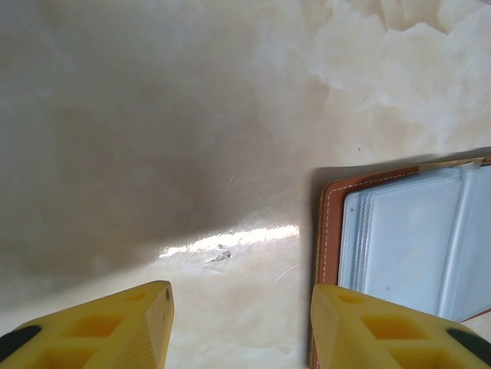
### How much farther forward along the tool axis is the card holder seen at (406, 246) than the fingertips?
1.8 in

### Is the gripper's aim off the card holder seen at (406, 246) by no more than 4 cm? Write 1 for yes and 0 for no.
0

